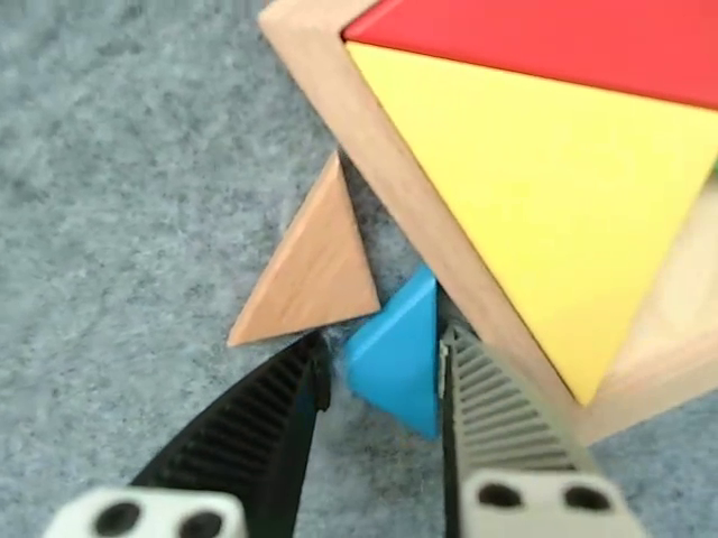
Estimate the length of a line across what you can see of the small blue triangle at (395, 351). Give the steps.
Actual span ≈ 2.1 cm
Edges: (343, 351), (436, 351)
Span in pixels = 436 − 343 = 93 px
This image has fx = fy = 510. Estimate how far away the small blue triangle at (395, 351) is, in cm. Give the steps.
Distance from the camera = focal length × actual span ÷ span in pixels = 510 × 2.1 ÷ 93 = 11.5 cm
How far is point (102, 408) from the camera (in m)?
0.128
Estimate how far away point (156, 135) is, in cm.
9.7
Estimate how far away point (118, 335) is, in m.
0.118
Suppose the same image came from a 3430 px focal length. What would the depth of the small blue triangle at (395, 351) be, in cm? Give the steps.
Distance from the camera = focal length × actual span ÷ span in pixels = 3430 × 2.1 ÷ 93 = 77.5 cm
